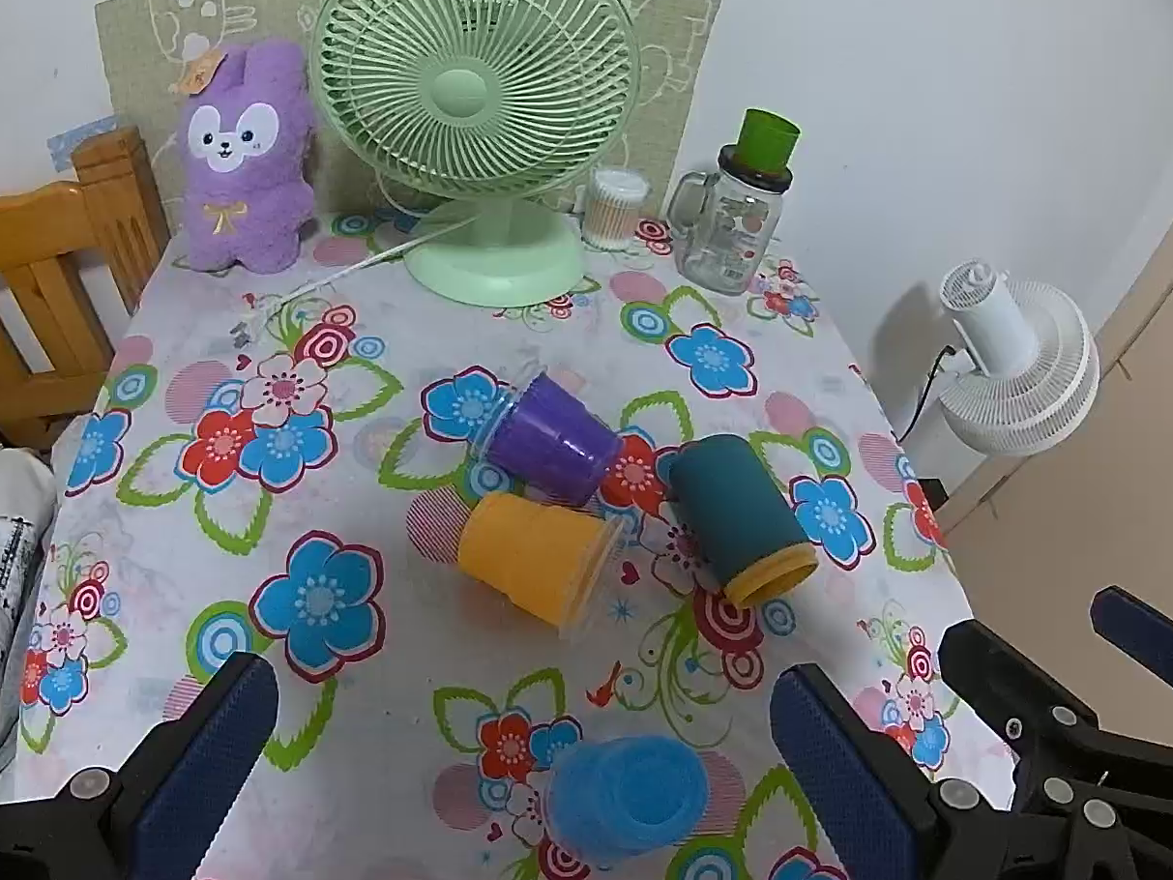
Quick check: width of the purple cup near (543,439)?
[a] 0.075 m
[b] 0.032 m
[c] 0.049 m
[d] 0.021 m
[a] 0.075 m
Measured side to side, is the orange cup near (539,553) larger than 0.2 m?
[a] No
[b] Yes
[a] No
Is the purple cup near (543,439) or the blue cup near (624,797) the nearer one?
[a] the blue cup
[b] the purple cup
[a] the blue cup
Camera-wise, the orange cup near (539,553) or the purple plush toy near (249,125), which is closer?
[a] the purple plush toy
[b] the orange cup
[b] the orange cup
